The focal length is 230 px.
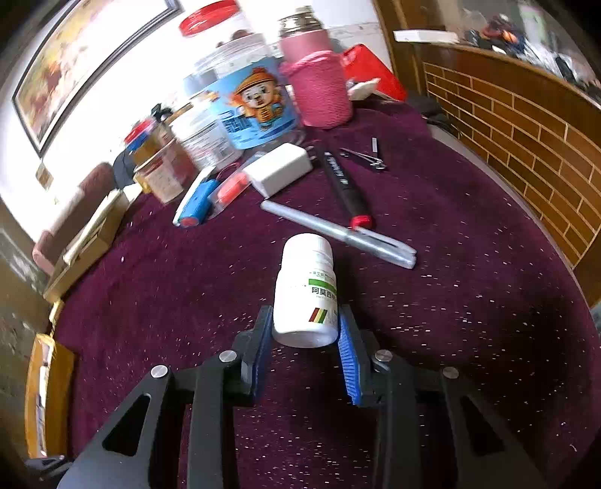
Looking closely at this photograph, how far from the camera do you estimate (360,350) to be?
8.1cm

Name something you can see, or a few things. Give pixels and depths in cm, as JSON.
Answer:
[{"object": "white pill bottle", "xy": [306, 293], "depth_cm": 10.9}, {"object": "silver pen", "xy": [338, 233], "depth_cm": 15.9}, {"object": "blue battery pack", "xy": [195, 203], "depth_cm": 24.4}, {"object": "white charger", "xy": [282, 169], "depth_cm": 21.1}, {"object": "pink flask", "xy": [319, 87], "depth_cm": 23.3}]

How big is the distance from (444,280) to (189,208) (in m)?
0.26

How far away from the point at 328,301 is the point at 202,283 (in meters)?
0.12

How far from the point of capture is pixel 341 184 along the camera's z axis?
0.18 metres

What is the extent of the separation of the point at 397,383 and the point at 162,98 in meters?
1.82

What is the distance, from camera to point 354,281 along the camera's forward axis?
5.52 inches

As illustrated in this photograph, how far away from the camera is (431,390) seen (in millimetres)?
60

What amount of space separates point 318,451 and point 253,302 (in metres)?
0.10

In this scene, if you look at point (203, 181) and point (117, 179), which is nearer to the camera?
point (203, 181)

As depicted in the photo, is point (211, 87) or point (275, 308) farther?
point (211, 87)

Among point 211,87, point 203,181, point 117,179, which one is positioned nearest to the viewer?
point 211,87

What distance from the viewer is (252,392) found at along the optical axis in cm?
6.6

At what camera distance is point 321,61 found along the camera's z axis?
8.04 inches

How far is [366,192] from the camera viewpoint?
7.22 inches

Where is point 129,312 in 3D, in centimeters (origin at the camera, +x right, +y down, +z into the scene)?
(-19.2, 6.4, 19.9)

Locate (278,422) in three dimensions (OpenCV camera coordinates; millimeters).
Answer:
(-13, 90, 101)

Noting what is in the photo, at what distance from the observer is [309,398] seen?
105 millimetres
